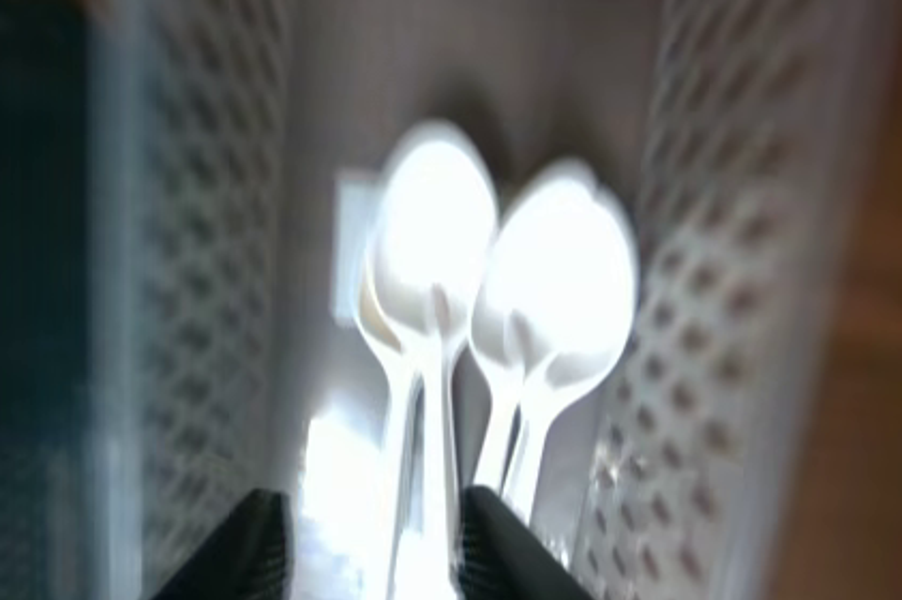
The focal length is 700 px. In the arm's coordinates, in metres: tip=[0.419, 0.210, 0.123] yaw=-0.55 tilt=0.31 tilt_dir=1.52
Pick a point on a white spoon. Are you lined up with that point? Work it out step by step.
White spoon: at (568, 283)
Spot straight below the gripper: (423, 335)
Error right in the picture ≈ 0.041 m
Error up in the picture ≈ 0.019 m
Picture right, in the arm's axes = (cos(yaw), sin(yaw)) = (cos(-0.55), sin(-0.55)) = (0.853, -0.523)
Picture up, in the arm's axes = (-sin(yaw), cos(yaw)) = (0.523, 0.853)
Move = error right × picture right + error up × picture up = 0.041 × (0.853, -0.523) + 0.019 × (0.523, 0.853) = (0.045, -0.005) m
New position = tip + move = (0.419, 0.210) + (0.045, -0.005) = (0.464, 0.205) m
Distance to move = √(0.045² + (-0.005)²) = 0.045 m
Lined up (within 0.02 m)? 0.045 ≥ 0.02, so no
